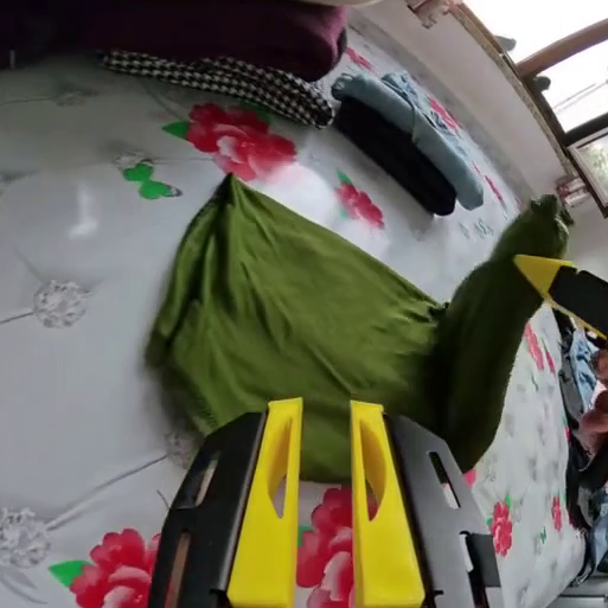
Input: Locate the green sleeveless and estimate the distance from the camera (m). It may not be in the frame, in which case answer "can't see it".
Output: column 285, row 311, 0.264 meters
